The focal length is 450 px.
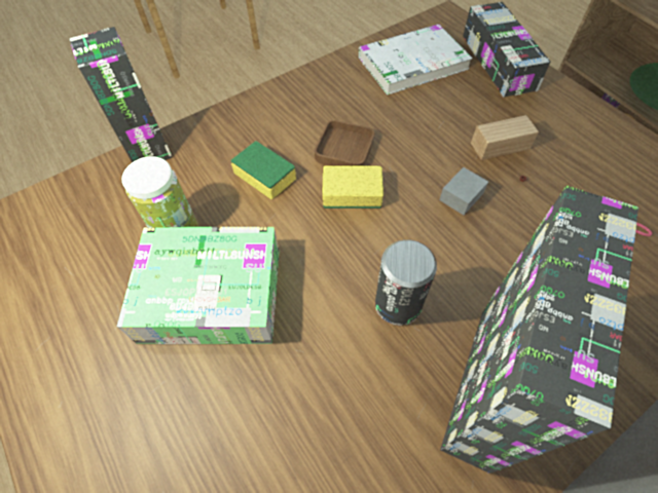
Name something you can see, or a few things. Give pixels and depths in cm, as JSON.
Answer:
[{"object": "box", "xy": [203, 287], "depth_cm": 58.9}, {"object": "block", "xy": [463, 190], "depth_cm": 71.0}, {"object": "sponge", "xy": [263, 169], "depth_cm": 73.7}]

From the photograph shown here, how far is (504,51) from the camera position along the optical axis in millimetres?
836

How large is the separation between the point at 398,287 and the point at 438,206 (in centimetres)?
24.9

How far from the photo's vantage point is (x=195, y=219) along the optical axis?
2.308ft

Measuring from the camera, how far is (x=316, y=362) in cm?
59.9

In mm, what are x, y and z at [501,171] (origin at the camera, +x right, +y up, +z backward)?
(293, 129, -770)

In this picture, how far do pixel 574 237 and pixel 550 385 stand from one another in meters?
0.129

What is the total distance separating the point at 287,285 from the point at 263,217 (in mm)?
130

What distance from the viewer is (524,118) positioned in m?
0.776

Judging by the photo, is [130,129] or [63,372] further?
[130,129]

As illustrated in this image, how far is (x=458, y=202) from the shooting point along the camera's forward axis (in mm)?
712

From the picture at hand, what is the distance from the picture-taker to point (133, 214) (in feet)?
2.407

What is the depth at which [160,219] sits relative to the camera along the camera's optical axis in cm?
62.6

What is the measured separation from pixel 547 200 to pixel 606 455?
0.384 metres

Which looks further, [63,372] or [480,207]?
[480,207]

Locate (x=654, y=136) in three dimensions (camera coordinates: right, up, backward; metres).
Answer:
(0.581, 0.197, -0.808)

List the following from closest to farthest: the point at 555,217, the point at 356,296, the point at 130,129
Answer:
1. the point at 555,217
2. the point at 356,296
3. the point at 130,129

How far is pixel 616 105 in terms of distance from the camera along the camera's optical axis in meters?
1.684
